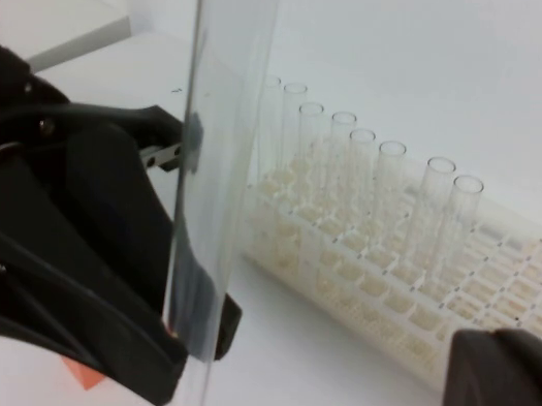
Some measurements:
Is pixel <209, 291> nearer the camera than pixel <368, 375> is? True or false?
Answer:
true
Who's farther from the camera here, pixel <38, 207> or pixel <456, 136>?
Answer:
Probably pixel <456, 136>.
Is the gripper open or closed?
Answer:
Partly open, with a clear tube at one finger
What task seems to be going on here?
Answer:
A clear tube is being handled, probably to put it into or take it out of the rack.
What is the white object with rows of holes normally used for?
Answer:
Holding test tubes upright
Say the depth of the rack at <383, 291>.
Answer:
It's roughly 0.402 m from the lens.
